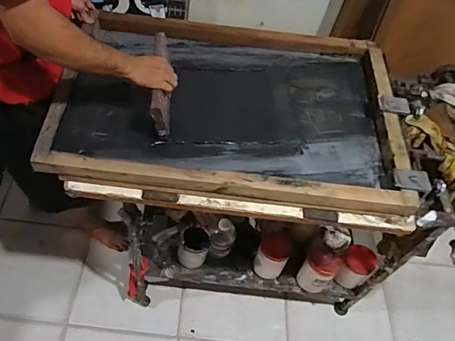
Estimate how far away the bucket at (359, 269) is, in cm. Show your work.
Endpoints: (365, 246), (348, 289)
Actual size ~ 15.6 cm
Size in the image = sqrt((365 - 348)**2 + (289 - 246)**2) = 46 px
Focal length ~ 400 px
Distance = focal length * actual size / size in the image = 400 * 15.6 / 46 = 135.7 cm
